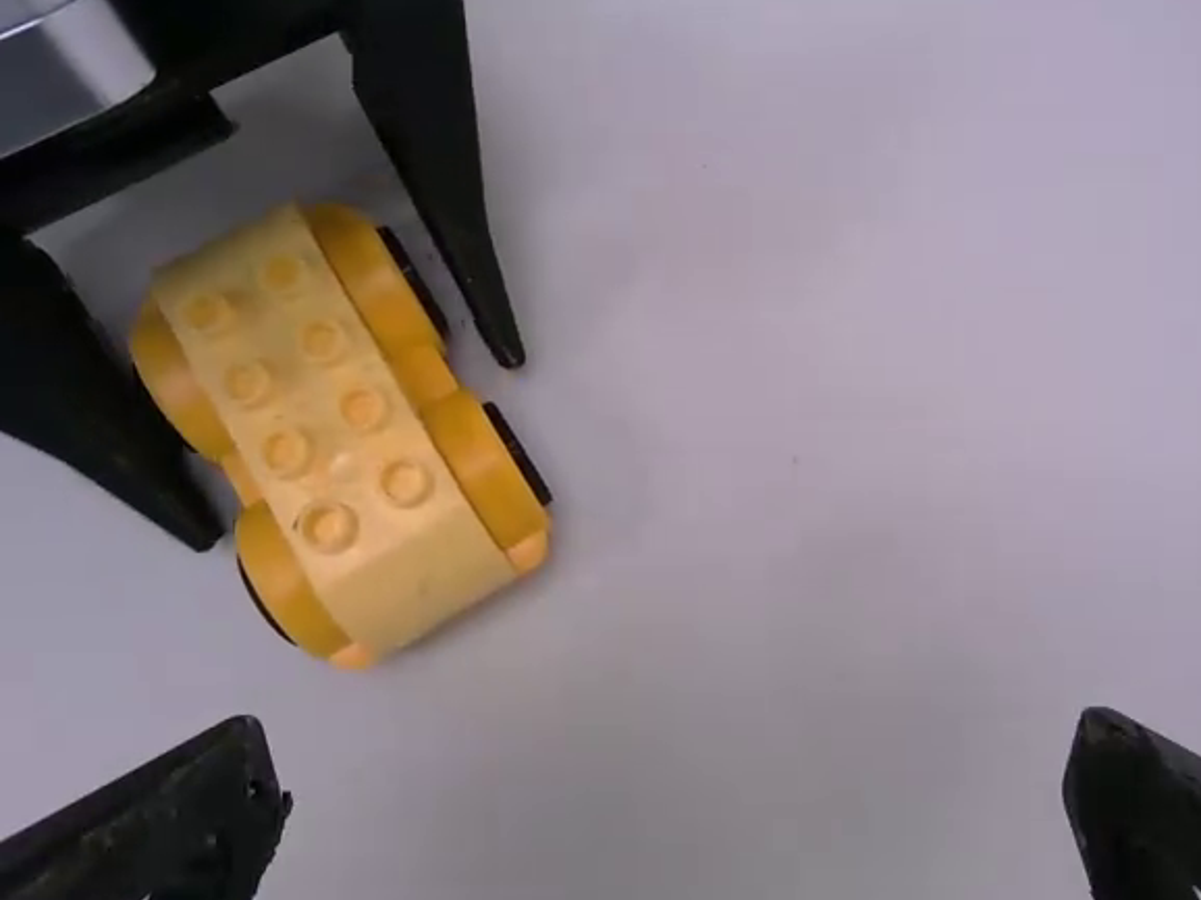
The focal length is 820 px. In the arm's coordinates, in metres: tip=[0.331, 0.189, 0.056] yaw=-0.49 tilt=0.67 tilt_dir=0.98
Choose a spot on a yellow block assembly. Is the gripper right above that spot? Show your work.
Yellow block assembly: pixel (287, 348)
Going straight down, the gripper lands at: (642, 702)
Offset right in the picture ≈ -0.069 m
Offset up in the picture ≈ 0.068 m
Picture right, in the arm's axes = (cos(yaw), sin(yaw)) = (cos(-0.49), sin(-0.49)) = (0.882, -0.471)
Picture up, in the arm's axes = (-sin(yaw), cos(yaw)) = (0.471, 0.882)
Move = offset right * picture right + offset up * picture up = -0.069 * (0.882, -0.471) + 0.068 * (0.471, 0.882) = (-0.029, 0.092) m
New position = tip + move = (0.331, 0.189) + (-0.029, 0.092) = (0.302, 0.281) m
Distance to move = sqrt((-0.029)^2 + 0.092^2) = 0.096 m
Lined up (within 0.02 m)? 0.096 >= 0.02, so no
